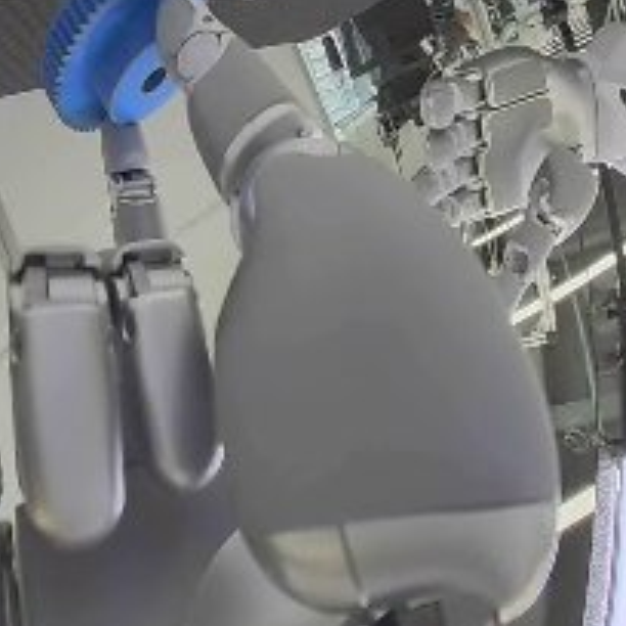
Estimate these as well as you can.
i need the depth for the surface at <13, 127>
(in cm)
It's roughly 70.2 centimeters from the lens.
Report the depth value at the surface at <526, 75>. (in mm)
Roughly 236 millimeters.
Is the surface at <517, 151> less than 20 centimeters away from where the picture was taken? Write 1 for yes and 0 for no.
0
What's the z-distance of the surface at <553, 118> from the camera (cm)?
About 24.6 centimeters.
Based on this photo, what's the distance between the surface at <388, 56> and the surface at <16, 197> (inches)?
It comes to 53.8 inches.
